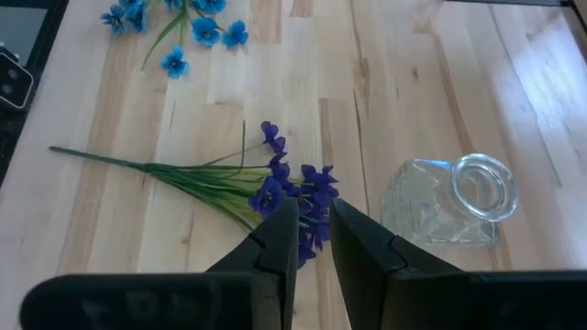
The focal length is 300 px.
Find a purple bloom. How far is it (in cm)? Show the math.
Location: (270, 128)
Edges: (262, 122), (282, 152)
Span in the image = √((282 - 262)² + (152 - 122)²) = 36 px
Real span ≈ 4.0 cm
Depth = focal length × real span / span in the image = 300 × 4.0 / 36 = 33.3 cm
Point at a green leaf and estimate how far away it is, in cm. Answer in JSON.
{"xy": [178, 19], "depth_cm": 37.1}
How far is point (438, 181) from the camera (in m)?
0.216
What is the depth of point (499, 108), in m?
0.371
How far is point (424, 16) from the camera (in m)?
0.420
